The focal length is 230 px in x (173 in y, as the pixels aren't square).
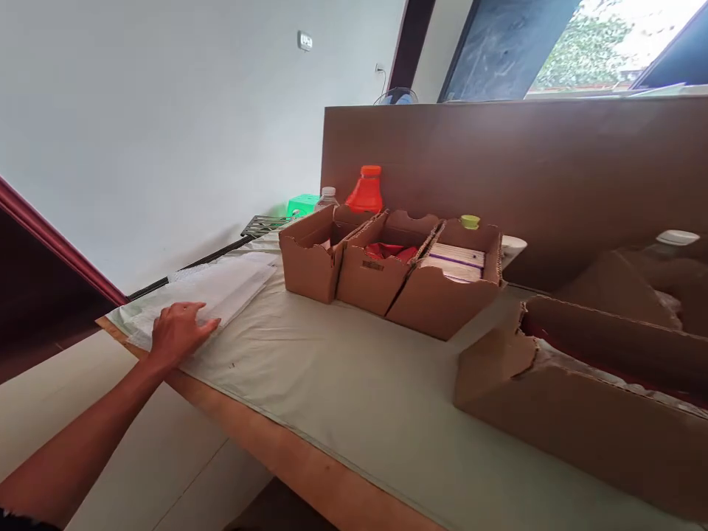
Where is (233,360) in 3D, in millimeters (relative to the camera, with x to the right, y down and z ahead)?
(-196, 208, 348)

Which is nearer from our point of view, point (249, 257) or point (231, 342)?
point (231, 342)

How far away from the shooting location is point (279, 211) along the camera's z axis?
159.5 centimetres

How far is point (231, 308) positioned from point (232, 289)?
0.178 feet

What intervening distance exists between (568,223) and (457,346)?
75.0cm

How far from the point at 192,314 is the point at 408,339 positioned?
38.4cm

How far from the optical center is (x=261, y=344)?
38.3 cm

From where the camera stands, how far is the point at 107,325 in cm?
36.5

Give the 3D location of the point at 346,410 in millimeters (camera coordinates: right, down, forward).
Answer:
(-11, 263, 323)

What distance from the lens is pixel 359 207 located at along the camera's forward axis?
541 millimetres

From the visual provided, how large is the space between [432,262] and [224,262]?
483 mm

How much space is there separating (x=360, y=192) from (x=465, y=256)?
0.275m

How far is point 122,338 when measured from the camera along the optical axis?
349 mm

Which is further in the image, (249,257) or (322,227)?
(249,257)

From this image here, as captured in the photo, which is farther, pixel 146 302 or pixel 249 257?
pixel 249 257

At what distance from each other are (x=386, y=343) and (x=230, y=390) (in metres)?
0.273

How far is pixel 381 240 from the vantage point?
1.973 ft

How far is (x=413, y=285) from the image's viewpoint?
15.51 inches

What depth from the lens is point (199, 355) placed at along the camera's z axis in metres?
0.344

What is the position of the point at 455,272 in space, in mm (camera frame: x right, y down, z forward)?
(169, 16, 456)

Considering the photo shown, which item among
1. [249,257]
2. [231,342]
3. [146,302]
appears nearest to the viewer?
[231,342]

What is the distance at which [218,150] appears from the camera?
1.515 metres

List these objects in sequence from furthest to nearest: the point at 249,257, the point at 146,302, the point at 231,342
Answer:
the point at 249,257 > the point at 146,302 > the point at 231,342
